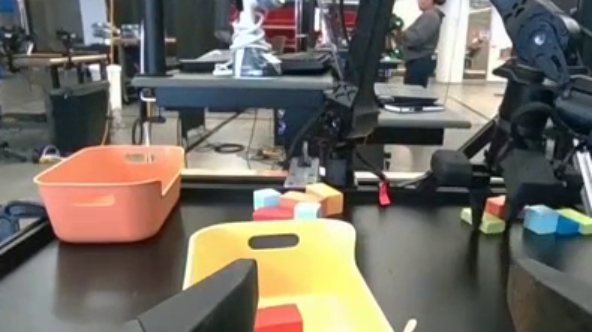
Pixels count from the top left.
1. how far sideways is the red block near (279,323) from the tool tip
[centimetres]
The left/right gap between the gripper fingers and the red block near (279,323) measures 6.2 centimetres left.
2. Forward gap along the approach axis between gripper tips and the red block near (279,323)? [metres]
Looking down the gripper's axis, the fingertips are behind the red block near (279,323) by 0.240 metres.
